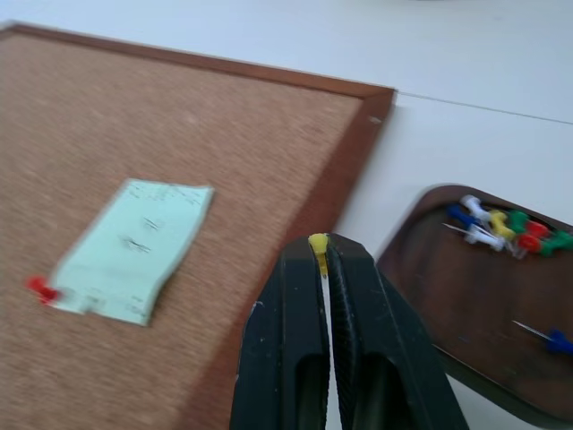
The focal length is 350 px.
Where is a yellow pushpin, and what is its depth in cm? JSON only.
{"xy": [498, 217], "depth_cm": 16.0}
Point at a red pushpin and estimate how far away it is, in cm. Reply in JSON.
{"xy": [48, 295], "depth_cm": 14.3}
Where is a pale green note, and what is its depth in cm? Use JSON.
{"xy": [112, 273], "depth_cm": 15.1}
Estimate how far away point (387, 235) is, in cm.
17.0
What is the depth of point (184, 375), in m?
0.122
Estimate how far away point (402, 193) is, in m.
0.188
